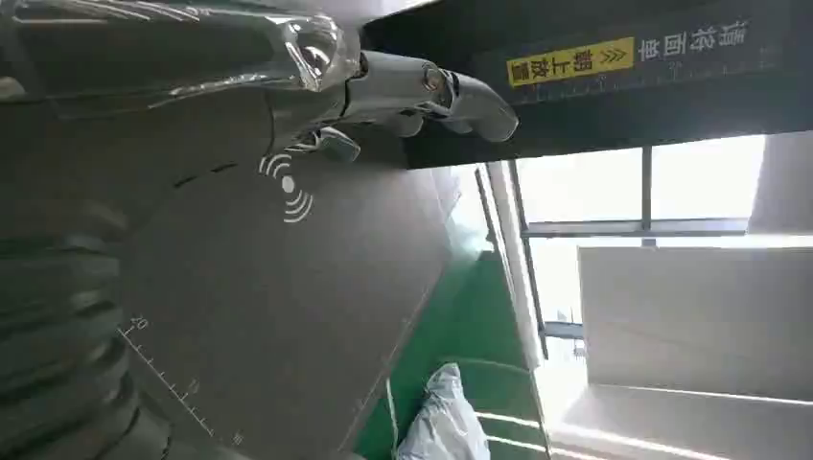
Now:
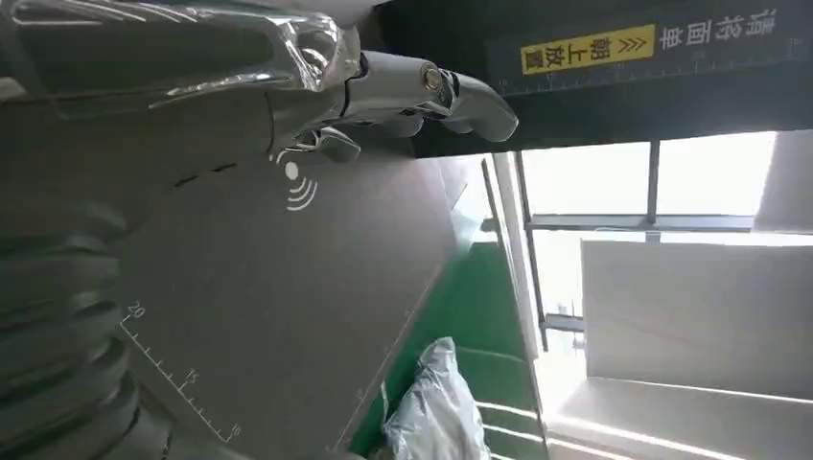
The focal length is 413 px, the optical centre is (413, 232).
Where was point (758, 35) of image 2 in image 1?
[731, 46]
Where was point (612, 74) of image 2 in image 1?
[595, 84]
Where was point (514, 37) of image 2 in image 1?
[501, 51]
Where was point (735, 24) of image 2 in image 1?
[709, 35]
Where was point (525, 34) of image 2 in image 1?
[511, 47]
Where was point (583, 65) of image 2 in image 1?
[567, 77]
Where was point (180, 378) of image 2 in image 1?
[183, 388]
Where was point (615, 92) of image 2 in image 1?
[599, 101]
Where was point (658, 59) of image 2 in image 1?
[637, 70]
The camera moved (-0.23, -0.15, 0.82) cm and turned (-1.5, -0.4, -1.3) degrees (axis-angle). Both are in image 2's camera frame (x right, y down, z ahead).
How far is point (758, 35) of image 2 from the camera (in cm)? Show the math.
In image 1: (731, 46)
Lens distortion: small
With the camera's turn undone = (731, 46) rotated by (1.5, 0.4, 1.3) degrees = (744, 39)
Disparity in x = 744 − 758 = -14 px
Pixels from centre = 744 − 413 = 331 px
Depth = (focal length × move right − pixels from centre × move ahead) / disparity = (413 × (-0.23) − 331 × 0.82) / (-14) = (-94.99 − 271.42) / (-14) = -366.41 / (-14) = 26.2 cm
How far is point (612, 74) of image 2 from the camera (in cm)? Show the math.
In image 1: (595, 84)
Lens distortion: small
With the camera's turn undone = (595, 84) rotated by (1.5, 0.4, 1.3) degrees = (604, 75)
Disparity in x = 604 − 612 = -8 px, too small to triangulate
Estimated depth ≈ 30.9 cm
